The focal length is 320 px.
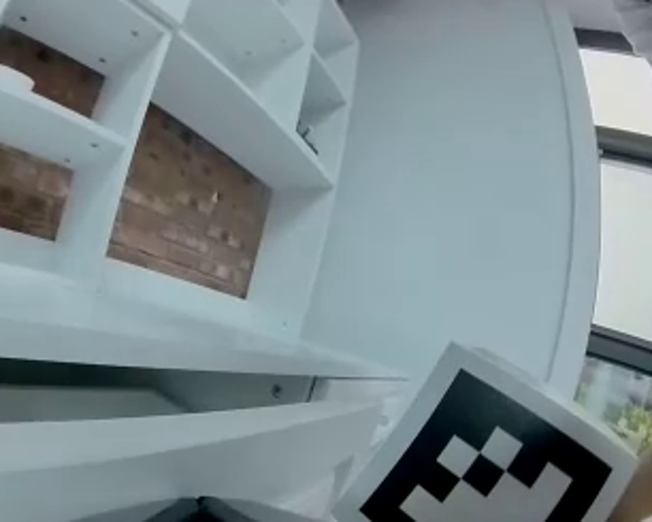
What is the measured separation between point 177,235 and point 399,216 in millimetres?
924

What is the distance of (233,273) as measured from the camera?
1.150 metres

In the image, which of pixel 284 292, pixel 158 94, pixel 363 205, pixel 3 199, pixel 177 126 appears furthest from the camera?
pixel 363 205

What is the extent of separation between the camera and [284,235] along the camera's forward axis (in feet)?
4.110

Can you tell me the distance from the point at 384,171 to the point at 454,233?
40.9 centimetres

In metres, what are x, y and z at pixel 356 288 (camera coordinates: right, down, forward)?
(0.131, 0.113, 1.426)

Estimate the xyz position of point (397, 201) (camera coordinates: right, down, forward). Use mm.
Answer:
(306, -254, 1490)

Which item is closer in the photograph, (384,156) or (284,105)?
(284,105)

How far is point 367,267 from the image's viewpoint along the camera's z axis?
1.442 m

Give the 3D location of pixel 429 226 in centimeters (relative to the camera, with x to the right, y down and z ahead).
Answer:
(41.8, -14.2, 141.3)

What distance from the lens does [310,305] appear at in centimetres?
121.2

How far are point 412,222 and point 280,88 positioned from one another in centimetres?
73.8

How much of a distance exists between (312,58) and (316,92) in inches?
5.08

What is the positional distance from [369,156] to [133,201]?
111.9cm

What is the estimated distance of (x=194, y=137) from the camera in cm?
95.9

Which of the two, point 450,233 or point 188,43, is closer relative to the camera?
point 188,43

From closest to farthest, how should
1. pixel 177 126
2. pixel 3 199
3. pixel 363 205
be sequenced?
pixel 3 199 < pixel 177 126 < pixel 363 205

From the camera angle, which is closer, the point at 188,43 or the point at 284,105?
the point at 188,43

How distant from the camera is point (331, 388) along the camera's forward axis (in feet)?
1.257

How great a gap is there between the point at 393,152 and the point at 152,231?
1.137 metres

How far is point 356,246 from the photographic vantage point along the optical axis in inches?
58.53

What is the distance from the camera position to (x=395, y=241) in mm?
1437

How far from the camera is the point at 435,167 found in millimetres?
1484
